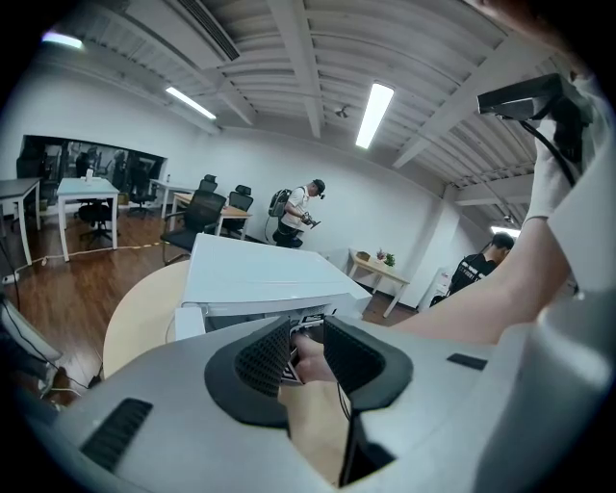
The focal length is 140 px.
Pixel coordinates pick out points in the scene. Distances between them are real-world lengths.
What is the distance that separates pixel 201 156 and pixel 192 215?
2.89 meters

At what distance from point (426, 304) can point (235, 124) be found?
5.90m

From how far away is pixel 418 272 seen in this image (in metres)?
2.51

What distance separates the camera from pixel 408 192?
2.54 m

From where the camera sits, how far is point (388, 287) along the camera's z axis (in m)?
2.95

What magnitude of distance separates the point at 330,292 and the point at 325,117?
3182 mm

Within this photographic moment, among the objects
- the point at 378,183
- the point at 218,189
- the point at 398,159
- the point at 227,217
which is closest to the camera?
the point at 227,217

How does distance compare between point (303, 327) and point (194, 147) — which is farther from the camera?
point (194, 147)

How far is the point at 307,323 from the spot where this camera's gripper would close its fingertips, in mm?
221

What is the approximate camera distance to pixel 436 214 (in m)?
2.45

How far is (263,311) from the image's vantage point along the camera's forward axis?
23.1 centimetres

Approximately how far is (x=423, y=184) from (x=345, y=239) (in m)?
2.06

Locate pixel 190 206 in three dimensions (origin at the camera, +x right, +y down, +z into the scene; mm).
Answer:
(-1471, -484, 1472)

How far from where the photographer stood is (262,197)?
3021 mm

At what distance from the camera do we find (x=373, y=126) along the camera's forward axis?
4.279 feet

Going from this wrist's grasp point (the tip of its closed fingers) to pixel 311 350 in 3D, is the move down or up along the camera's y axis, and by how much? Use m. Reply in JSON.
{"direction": "down", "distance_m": 0.141}

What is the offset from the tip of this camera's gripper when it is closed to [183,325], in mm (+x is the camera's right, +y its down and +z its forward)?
(-149, 37, 10)

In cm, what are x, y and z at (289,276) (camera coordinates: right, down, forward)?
(-4.6, 7.2, 33.1)

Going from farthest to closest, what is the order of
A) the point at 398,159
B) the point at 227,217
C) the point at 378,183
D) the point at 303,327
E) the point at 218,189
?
the point at 218,189 > the point at 378,183 > the point at 398,159 > the point at 227,217 > the point at 303,327

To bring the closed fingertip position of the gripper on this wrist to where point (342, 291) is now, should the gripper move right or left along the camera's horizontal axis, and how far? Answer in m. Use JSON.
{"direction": "right", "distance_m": 0.077}

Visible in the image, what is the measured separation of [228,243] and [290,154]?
3.06m

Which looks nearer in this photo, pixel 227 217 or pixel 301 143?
pixel 227 217

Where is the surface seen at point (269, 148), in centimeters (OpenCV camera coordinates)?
(-88.0, -212.2, 278.3)

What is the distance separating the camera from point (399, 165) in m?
2.31

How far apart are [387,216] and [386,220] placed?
0.10m

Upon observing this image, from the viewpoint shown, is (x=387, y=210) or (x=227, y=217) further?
(x=387, y=210)

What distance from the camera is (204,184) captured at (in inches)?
105.26
